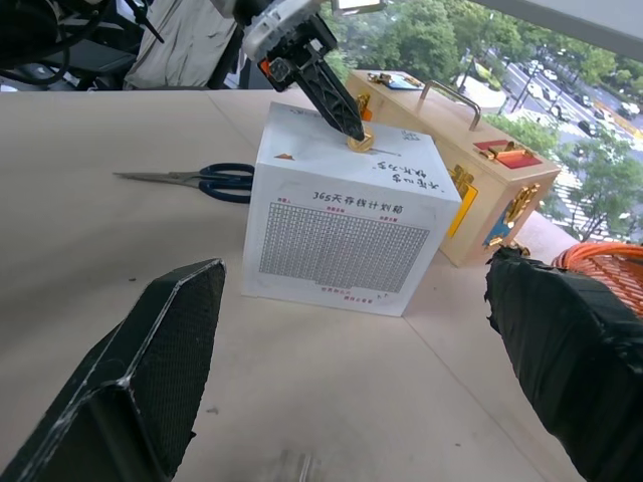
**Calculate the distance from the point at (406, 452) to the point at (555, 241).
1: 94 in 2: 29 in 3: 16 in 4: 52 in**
3: 16 in

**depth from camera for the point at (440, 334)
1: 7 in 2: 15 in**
2: 15 in

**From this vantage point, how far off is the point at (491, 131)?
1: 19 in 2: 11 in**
1: 19 in

